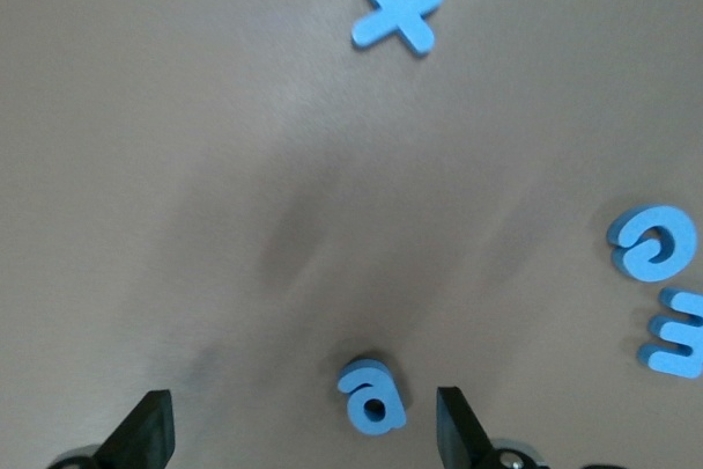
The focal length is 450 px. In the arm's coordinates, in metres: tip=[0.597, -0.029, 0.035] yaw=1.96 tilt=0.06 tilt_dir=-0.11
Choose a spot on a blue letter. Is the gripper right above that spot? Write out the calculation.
Blue letter: pixel (642, 258)
Going straight down, the gripper lands at: (312, 354)
Gap right in the picture ≈ 0.139 m
Gap up in the picture ≈ 0.043 m
Picture right, in the arm's axes = (cos(yaw), sin(yaw)) = (cos(1.96), sin(1.96)) = (-0.379, 0.925)
Picture up, in the arm's axes = (-sin(yaw), cos(yaw)) = (-0.925, -0.379)
Move = gap right × picture right + gap up × picture up = 0.139 × (-0.379, 0.925) + 0.043 × (-0.925, -0.379) = (-0.092, 0.112) m
New position = tip + move = (0.597, -0.029) + (-0.092, 0.112) = (0.505, 0.083) m
Length of the move = √((-0.092)² + 0.112²) = 0.145 m
Lined up (within 0.02 m)? 0.145 ≥ 0.02, so no
